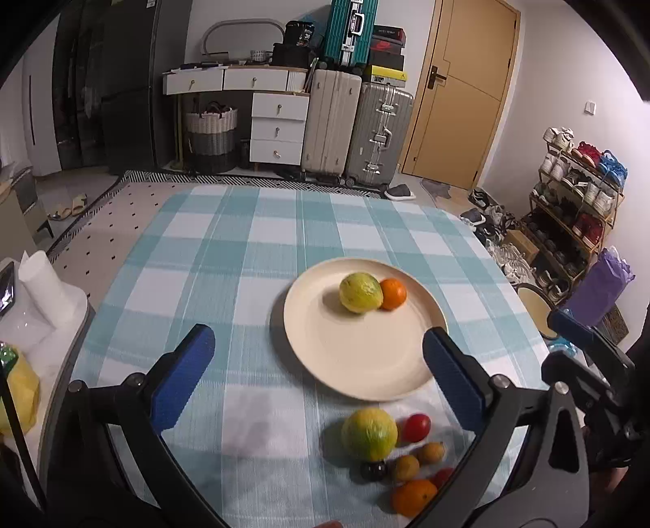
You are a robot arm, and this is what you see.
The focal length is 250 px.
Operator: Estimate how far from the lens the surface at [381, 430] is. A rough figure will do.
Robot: 16 centimetres
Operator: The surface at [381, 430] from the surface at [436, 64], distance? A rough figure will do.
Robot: 229 centimetres
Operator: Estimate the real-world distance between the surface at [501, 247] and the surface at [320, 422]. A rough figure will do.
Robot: 154 centimetres
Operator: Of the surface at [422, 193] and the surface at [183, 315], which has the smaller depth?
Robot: the surface at [183, 315]
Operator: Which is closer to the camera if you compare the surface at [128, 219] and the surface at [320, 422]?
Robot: the surface at [320, 422]
